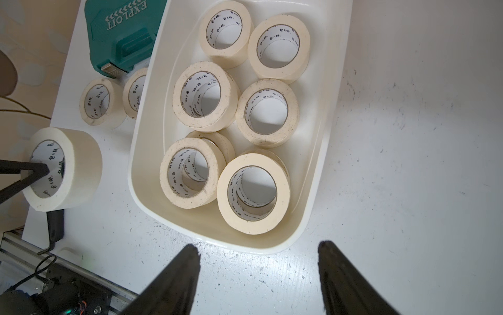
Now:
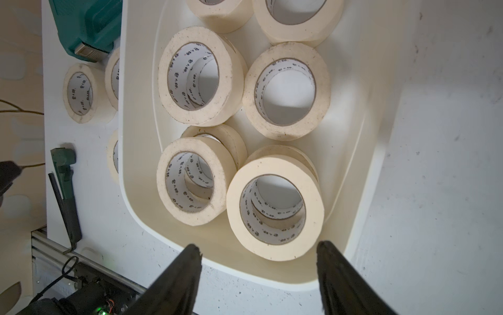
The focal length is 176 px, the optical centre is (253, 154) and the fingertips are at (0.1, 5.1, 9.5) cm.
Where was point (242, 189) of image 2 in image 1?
[230, 177]
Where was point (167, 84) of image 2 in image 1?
[180, 97]
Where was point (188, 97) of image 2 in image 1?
[193, 110]
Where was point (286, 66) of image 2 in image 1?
[269, 95]
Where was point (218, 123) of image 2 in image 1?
[215, 129]
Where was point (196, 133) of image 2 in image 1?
[197, 137]
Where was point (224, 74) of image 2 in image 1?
[224, 94]
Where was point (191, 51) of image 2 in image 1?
[201, 77]
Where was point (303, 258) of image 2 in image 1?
[274, 231]
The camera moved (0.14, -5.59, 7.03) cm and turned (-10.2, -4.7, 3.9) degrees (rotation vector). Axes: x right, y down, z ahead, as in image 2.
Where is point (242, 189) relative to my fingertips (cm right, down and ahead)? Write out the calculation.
Match in image 1: (230, 177)
Lens distortion: small
With the camera's turn undone = (230, 177) rotated by (10.2, 4.7, -3.9) degrees = (245, 146)
Shift in y = 146 - 189 = -43 px
Pixels from centre = 146 - 154 = -8 px
Depth = (focal length * move down - pixels from centre * move ahead) / shift = (176 * (-5.59) - (-8) * 7.03) / (-43) = (-983.84 - (-56.24)) / (-43) = -927.6 / (-43) = 21.6 cm
Right of the camera ~ -1.4 cm
Down from the camera ~ 4.0 cm
Offset = (right, down, depth) - fingertips = (-1.4, 4.0, 21.6) - (0.1, 5.1, 9.5) = (-1.5, -1.1, 12.1) cm
Would closing now pinch that exact spot? no
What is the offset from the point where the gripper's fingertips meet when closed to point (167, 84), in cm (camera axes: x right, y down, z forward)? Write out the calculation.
Match in image 1: (180, 97)
Lens distortion: small
With the camera's turn undone = (180, 97) rotated by (10.2, 4.7, -3.9) degrees = (187, 67)
Shift in x = 187 - 167 = 20 px
Pixels from centre = 187 - 253 = -66 px
Depth = (focal length * move right - pixels from centre * move ahead) / shift = (176 * 0.14 - (-66) * 7.03) / 20 = (24.64 - (-463.98)) / 20 = 488.62 / 20 = 24.4 cm
Right of the camera ~ -11.9 cm
Down from the camera ~ -9.1 cm
Offset = (right, down, depth) - fingertips = (-11.9, -9.1, 24.4) - (0.1, 5.1, 9.5) = (-12.0, -14.2, 14.9) cm
Would closing now pinch that exact spot? no
